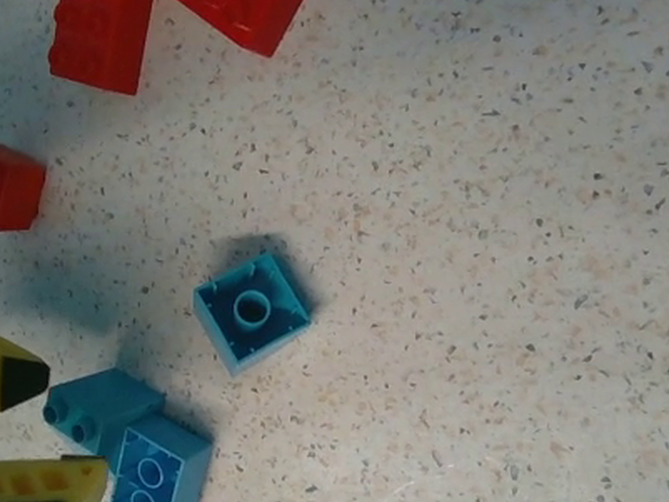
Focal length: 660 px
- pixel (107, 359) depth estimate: 293 mm
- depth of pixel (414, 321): 230 mm
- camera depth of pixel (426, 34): 223 mm
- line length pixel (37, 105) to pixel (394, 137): 175 mm
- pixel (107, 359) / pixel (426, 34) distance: 194 mm
